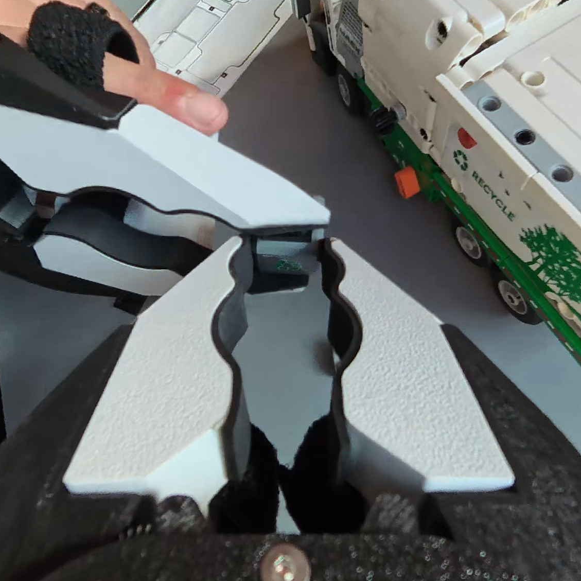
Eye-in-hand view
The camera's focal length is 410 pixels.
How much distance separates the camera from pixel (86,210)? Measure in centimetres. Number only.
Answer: 15.1
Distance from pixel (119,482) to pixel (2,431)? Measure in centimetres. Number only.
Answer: 23.1
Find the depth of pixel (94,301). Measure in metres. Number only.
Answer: 0.248
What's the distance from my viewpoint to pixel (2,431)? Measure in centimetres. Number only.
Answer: 24.0
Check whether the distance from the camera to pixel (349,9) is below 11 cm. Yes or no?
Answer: No.
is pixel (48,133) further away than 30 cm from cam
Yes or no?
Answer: No.
